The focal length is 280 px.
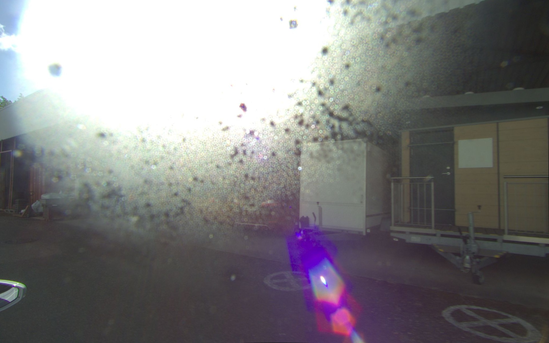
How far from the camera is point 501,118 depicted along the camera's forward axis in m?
5.34

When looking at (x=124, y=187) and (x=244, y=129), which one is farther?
(x=244, y=129)

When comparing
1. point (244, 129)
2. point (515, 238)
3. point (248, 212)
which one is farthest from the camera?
point (244, 129)

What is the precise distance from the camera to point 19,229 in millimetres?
9266

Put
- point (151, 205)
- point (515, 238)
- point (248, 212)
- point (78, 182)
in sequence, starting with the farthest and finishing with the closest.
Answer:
point (78, 182) → point (151, 205) → point (248, 212) → point (515, 238)

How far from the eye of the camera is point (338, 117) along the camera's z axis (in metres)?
13.8

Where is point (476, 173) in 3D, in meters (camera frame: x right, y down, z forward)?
(3.96, -0.07, 5.51)

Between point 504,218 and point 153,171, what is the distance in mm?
10980

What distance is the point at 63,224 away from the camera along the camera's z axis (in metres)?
10.3

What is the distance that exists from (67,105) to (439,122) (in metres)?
13.2

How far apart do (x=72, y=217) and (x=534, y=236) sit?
14917 mm

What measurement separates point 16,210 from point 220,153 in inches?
553

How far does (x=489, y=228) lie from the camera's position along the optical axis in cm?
533

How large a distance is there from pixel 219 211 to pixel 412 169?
6.45m

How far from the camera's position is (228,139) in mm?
18643

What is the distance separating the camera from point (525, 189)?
16.7 feet

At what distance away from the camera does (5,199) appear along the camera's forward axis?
15.7m

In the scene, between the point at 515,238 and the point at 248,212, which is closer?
the point at 515,238

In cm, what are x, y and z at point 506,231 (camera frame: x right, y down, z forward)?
(419, 96, 507)

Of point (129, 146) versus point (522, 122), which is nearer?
point (522, 122)

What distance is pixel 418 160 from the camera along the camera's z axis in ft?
20.1

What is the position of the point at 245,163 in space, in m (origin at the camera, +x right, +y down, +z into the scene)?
(-2.58, -1.15, 24.68)

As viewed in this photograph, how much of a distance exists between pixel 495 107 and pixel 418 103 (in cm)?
134
